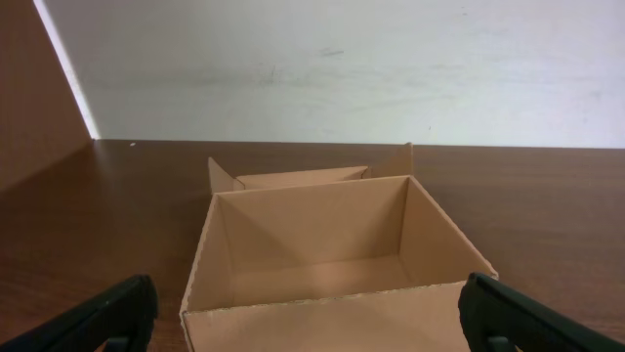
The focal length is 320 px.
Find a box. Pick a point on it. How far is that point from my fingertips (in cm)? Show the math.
Where the fingertips would meet: pixel (310, 289), depth ≈ 9.5 cm
Box: pixel (335, 263), depth ≈ 34.6 cm
Forward = object depth − fingertip depth = 34.6 − 9.5 = 25.1 cm
Right of the fingertips ≈ 2.5 cm
Down from the fingertips ≈ 6.1 cm
Total distance = √(forward² + right² + down²) = √(25.1² + 2.5² + 6.1²) = 26.0 cm
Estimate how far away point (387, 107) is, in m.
0.598
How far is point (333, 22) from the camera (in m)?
0.544
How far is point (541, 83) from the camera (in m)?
0.541
